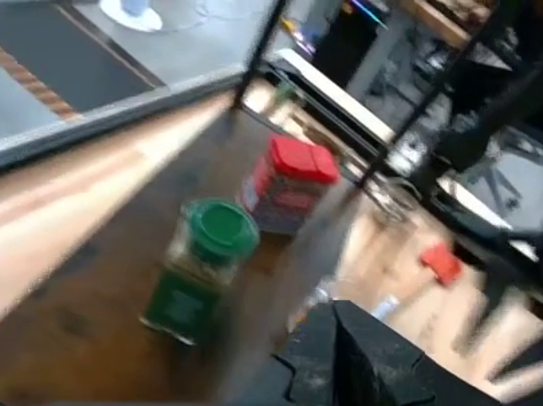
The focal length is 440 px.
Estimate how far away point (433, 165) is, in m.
0.767
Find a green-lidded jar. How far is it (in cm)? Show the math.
Pixel: (215, 241)
Edges: (167, 253), (230, 282)
Apparent size = √((230 − 167)² + (282 − 253)²) = 69 px
Actual size ≈ 4.2 cm
Distance = focal length × actual size / apparent size = 440 × 4.2 / 69 = 26.8 cm
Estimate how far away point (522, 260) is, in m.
0.337
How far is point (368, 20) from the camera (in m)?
2.084
